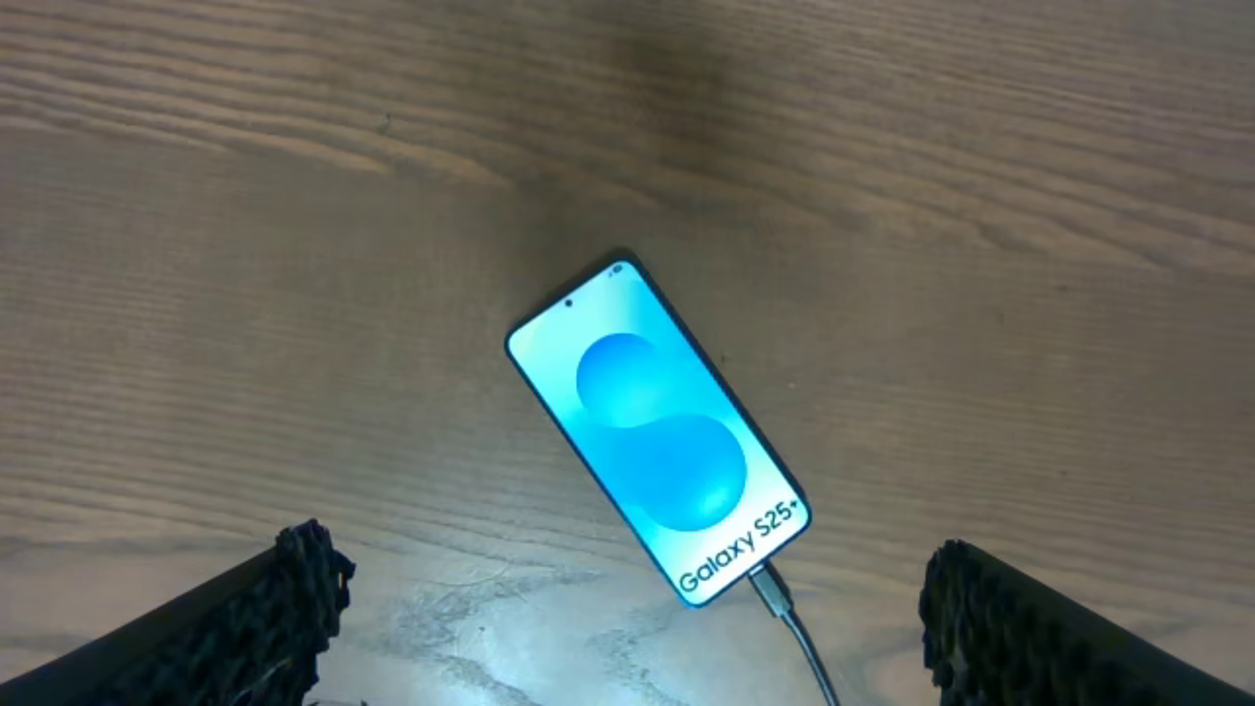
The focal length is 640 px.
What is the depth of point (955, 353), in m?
0.322
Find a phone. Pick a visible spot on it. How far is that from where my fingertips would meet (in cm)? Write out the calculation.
Where the fingertips would meet: pixel (626, 579), depth ≈ 9.5 cm
Phone: pixel (659, 430), depth ≈ 29.9 cm
Forward = object depth − fingertip depth = 29.9 − 9.5 = 20.4 cm
Right of the fingertips ≈ 1.4 cm
Down from the fingertips ≈ 0.2 cm
Distance = √(forward² + right² + down²) = √(20.4² + 1.4² + 0.2²) = 20.4 cm
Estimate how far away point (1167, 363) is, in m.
0.330
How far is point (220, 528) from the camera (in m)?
0.290
